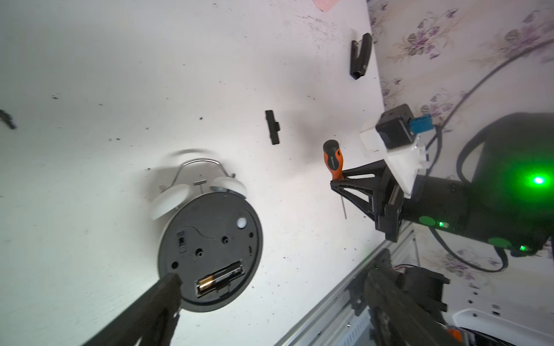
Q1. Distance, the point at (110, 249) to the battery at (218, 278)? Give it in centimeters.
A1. Somewhere around 11.4 cm.

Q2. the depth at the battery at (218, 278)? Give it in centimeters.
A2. About 21.3 cm.

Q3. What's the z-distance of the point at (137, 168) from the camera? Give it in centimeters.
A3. Roughly 21.8 cm.

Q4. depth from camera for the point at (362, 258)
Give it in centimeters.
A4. It's 48.2 cm away.

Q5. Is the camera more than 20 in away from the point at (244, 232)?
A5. No

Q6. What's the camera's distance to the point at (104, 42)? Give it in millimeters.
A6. The depth is 210 mm.

